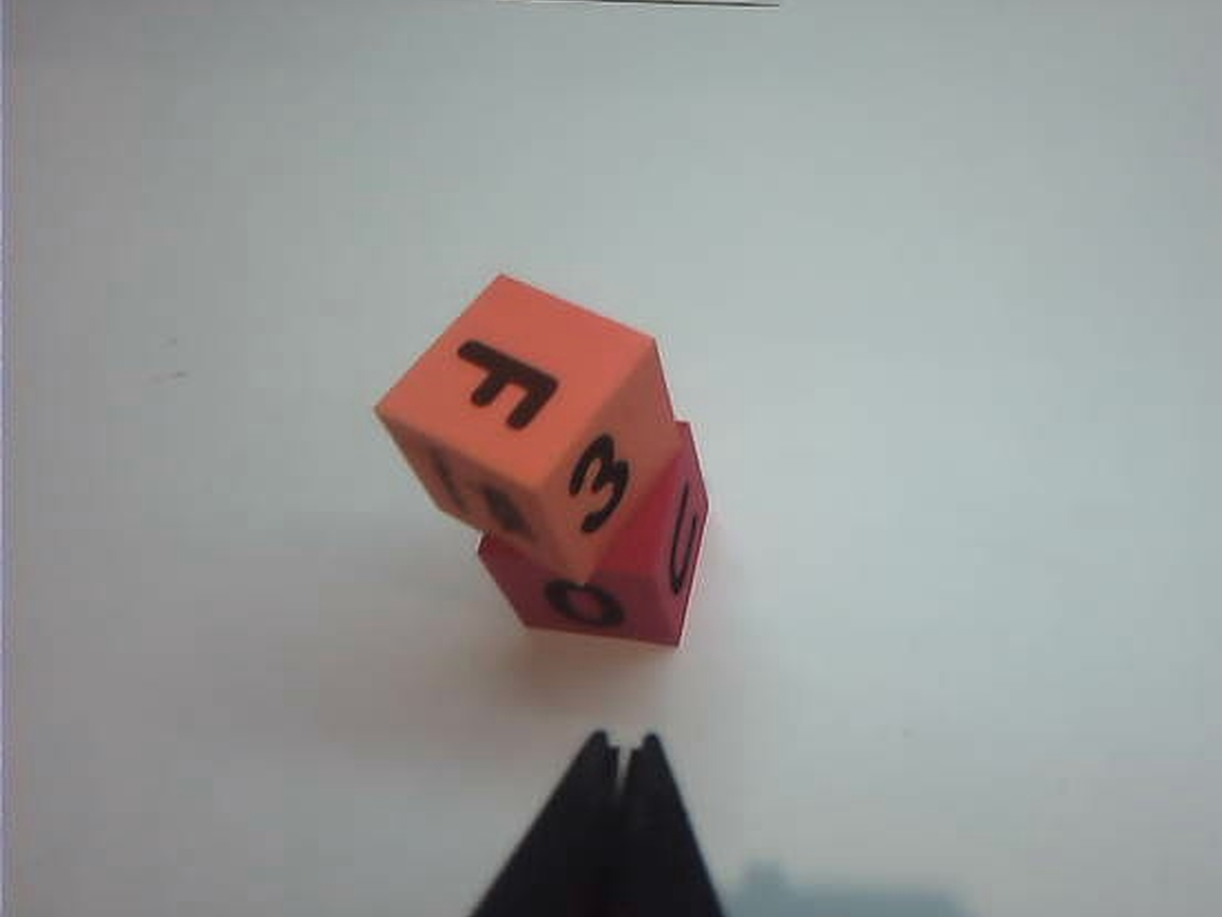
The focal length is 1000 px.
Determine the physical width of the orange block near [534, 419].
6.8 centimeters
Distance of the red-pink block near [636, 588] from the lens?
27.5 centimeters
